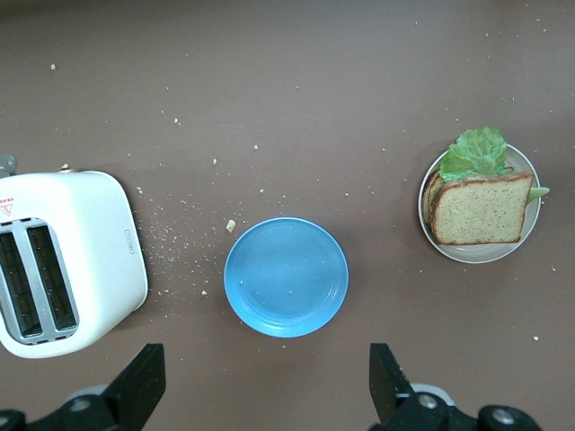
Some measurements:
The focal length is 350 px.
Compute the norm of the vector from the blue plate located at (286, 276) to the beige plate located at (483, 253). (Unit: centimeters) ~32.8 centimeters
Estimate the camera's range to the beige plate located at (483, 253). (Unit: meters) ~0.571 meters
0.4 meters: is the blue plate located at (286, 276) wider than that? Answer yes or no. no
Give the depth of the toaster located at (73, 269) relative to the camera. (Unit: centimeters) ~40.3 centimeters
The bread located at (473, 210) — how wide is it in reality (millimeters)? ~151 millimeters
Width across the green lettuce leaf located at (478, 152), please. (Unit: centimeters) ~9.3 centimeters
